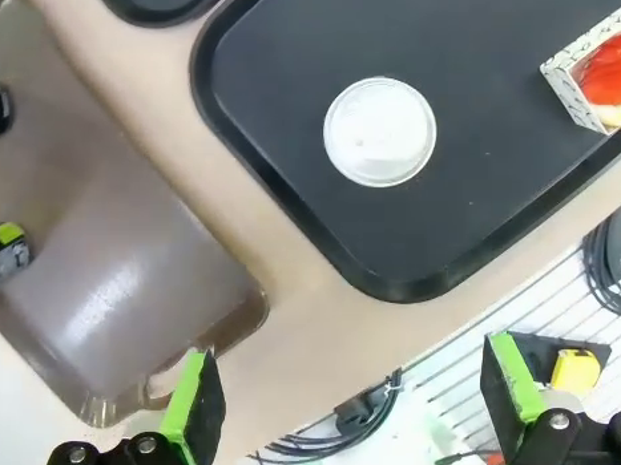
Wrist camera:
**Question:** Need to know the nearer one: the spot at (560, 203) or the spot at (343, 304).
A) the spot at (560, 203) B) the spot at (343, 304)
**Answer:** A

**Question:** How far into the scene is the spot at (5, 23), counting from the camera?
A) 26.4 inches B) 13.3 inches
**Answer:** B

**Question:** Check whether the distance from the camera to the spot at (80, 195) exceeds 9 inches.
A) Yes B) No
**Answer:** A

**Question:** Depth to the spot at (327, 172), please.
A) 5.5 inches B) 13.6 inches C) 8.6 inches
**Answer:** B

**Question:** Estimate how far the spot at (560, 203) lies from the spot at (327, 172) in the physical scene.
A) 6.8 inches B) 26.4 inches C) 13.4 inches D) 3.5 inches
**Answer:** A

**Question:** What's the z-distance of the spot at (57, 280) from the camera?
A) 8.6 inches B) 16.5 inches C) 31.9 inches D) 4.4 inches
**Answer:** B

